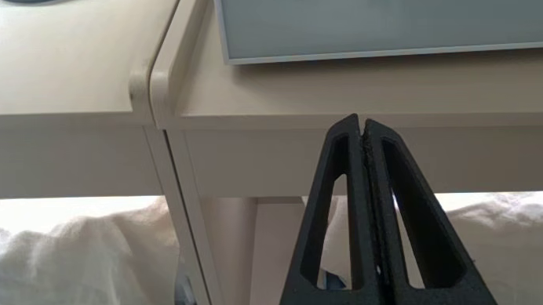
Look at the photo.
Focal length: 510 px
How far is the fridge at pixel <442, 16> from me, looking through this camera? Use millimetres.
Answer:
412
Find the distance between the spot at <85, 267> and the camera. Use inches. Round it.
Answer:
28
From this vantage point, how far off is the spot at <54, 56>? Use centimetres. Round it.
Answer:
48
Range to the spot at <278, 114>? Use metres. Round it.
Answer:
0.41
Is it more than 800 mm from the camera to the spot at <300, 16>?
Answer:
Nope
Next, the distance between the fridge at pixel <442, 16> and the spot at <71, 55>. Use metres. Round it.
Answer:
0.33
